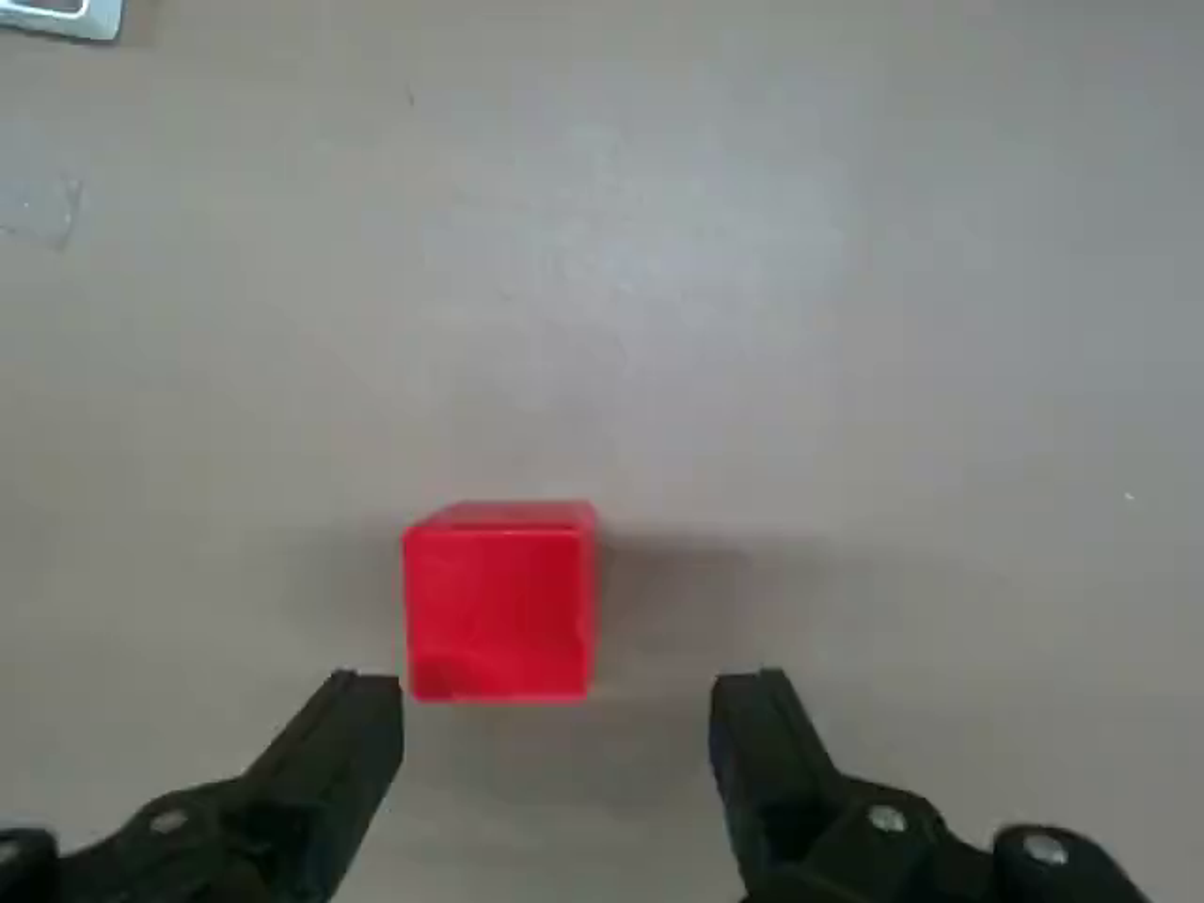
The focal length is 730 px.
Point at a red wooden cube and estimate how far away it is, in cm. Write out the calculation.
Location: (499, 572)
Edges: (405, 601), (591, 601)
Span in pixels = 591 - 405 = 186 px
Physical span ≈ 4.8 cm
Distance from the camera = focal length × physical span / span in pixels = 730 × 4.8 / 186 = 18.8 cm
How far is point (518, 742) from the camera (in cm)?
24.8
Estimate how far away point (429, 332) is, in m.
0.24
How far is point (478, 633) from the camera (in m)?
0.19
